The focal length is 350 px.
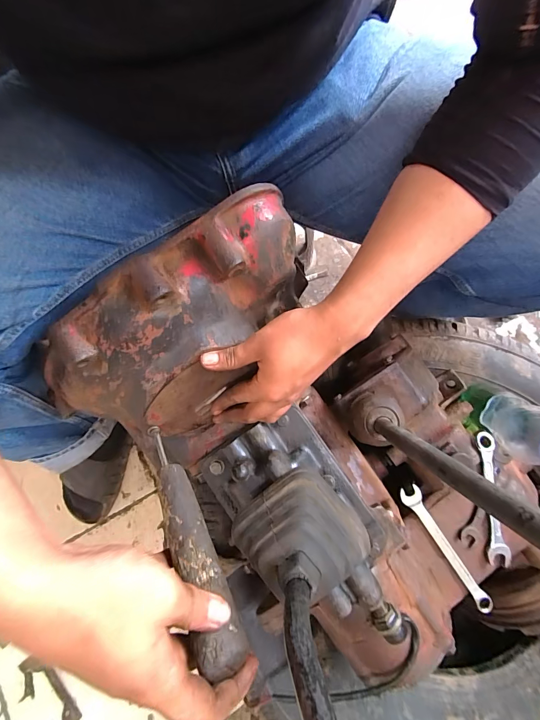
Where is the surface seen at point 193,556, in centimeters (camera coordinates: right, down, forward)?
(-6.0, 15.4, 27.2)

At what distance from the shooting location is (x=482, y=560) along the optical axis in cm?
41.5

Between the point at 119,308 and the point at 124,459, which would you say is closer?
the point at 119,308

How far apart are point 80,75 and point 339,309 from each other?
24.9 centimetres

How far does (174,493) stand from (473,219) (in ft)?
1.12

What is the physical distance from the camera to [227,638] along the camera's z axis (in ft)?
0.76

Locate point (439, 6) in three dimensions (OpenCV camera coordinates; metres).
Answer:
(0.475, -0.991, 0.970)

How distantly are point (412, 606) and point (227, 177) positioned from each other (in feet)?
1.67

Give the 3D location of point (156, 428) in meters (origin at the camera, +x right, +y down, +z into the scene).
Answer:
(-0.126, 0.076, 0.383)

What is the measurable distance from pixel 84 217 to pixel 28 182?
4.9 cm

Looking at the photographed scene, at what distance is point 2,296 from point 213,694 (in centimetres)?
34.0

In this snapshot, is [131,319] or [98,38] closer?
[98,38]

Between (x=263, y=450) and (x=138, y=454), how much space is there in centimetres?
44.8

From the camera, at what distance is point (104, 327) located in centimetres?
32.4

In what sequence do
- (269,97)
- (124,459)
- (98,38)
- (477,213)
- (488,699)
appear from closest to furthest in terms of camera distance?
(98,38) < (477,213) < (269,97) < (488,699) < (124,459)

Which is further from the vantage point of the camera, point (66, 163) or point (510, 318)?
point (510, 318)

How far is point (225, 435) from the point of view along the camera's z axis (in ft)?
1.38

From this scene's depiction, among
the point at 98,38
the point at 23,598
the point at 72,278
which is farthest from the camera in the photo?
the point at 72,278

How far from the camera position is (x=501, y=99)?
0.767 feet

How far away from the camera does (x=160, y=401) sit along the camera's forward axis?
362 millimetres

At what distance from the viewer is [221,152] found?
356 mm

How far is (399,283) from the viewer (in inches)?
11.52

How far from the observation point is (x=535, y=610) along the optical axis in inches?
16.19
